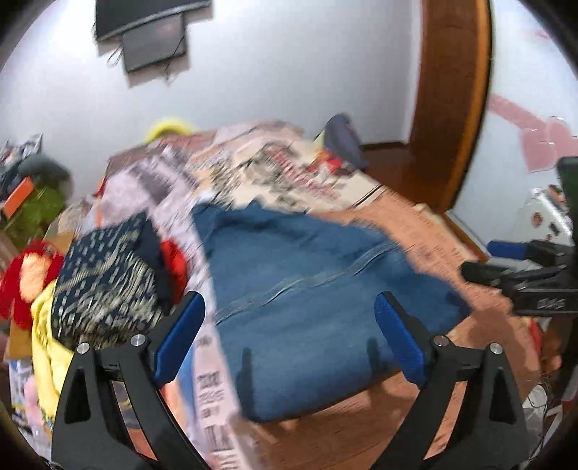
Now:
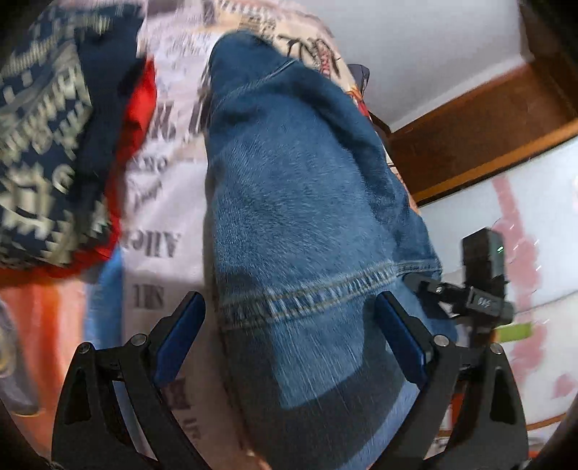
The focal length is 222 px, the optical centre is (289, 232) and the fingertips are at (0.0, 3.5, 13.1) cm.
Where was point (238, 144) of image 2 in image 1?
[213, 264]
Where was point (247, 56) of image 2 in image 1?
[202, 219]
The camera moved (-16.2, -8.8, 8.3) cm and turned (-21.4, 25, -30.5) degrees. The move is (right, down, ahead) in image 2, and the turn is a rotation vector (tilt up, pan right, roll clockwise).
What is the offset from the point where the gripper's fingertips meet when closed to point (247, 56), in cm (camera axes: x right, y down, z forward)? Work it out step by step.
Match in image 1: (202, 219)
Lens distortion: noticeable, but triangulation still works here
Without the rotation = (202, 219) rotated by (21.4, -25, 30.5) degrees = (91, 6)
Parallax in x = 91 − 247 = -156 px
Pixels from centre = 91 − 289 = -198 px
Depth = (focal length × move right − pixels from centre × move ahead) / parallax = (222 × (-16.2) − (-198) × 8.3) / (-156) = (-3596.4 − (-1643.4)) / (-156) = -1953 / (-156) = 12.5 cm
Right of the camera ≈ -3.2 cm
Down from the camera ≈ -13.2 cm
Offset = (right, down, depth) − fingertips = (-3.2, -13.2, 12.5) − (0.0, 3.5, 13.1) = (-3.2, -16.7, -0.6) cm
Between the fingers? no
